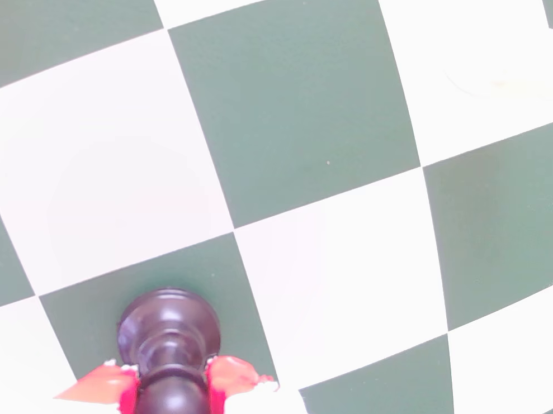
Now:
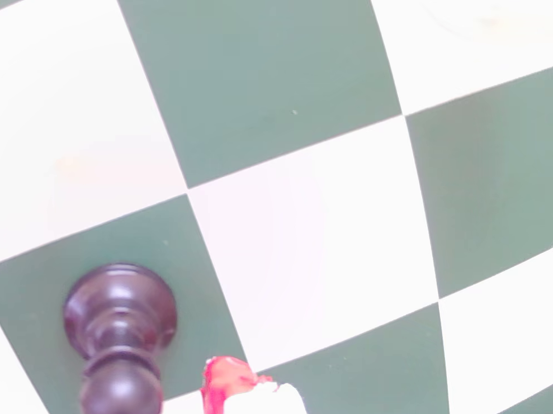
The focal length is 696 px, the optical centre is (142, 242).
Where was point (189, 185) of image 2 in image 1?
[236, 225]
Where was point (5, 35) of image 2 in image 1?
[79, 85]
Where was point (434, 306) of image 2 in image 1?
[444, 337]
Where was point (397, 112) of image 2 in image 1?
[416, 164]
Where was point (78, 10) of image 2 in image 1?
[144, 66]
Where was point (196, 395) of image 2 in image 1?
hidden
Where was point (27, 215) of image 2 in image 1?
[90, 247]
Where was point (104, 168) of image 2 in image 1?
[161, 207]
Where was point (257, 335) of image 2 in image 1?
[287, 359]
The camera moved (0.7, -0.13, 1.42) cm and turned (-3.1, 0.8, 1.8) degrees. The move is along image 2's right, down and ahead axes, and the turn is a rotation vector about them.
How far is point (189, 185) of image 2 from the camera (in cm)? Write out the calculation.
Match in image 1: (236, 225)
Lens distortion: small
Without the rotation = (236, 225) rotated by (3.1, -0.8, -1.8) degrees = (225, 185)
Disparity in x = 225 - 189 = 36 px
Pixels from centre = 225 - 142 = 83 px
Depth = (focal length * move right - pixels from centre * move ahead) / disparity = (696 * 0.7 - 83 * 1.42) / 36 = (487.2 - 117.86) / 36 = 369.34 / 36 = 10.3 cm
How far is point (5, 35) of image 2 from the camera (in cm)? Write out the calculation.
Match in image 1: (79, 85)
Lens distortion: too large to triangulate
Estimated depth ≈ 9.6 cm
